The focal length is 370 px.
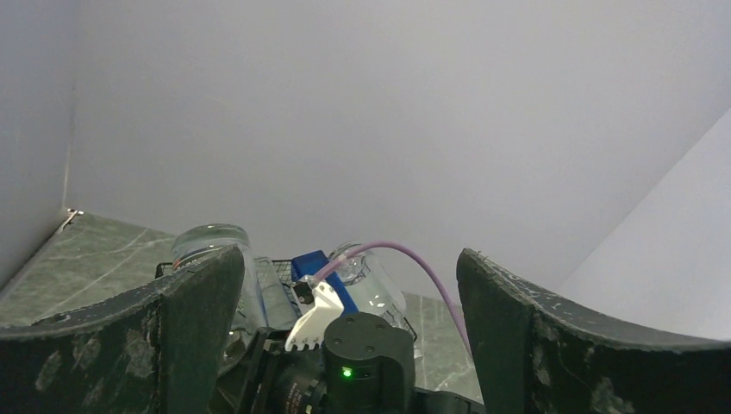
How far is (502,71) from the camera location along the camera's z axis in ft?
2.29

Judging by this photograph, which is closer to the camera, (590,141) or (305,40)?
(305,40)

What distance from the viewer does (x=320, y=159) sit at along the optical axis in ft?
2.44

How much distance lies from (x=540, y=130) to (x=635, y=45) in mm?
224

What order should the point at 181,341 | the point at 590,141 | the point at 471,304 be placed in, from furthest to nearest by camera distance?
the point at 590,141 > the point at 471,304 > the point at 181,341

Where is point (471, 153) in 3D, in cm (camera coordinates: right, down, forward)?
(22.4, -11.8, 78.3)

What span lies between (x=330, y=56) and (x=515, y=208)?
0.54 m

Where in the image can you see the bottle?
(209, 246)

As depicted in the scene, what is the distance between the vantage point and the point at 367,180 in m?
0.78

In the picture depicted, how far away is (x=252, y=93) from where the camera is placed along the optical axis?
0.66 m

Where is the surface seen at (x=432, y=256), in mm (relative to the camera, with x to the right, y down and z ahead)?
(167, 116, 919)

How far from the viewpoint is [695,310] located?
2.442ft

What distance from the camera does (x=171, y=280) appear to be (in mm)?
100

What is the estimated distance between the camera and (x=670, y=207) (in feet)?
2.76

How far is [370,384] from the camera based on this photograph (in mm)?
277

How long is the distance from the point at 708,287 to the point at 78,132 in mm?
1235

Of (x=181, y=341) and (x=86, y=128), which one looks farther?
(x=86, y=128)

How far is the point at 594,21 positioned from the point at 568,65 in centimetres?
8.2
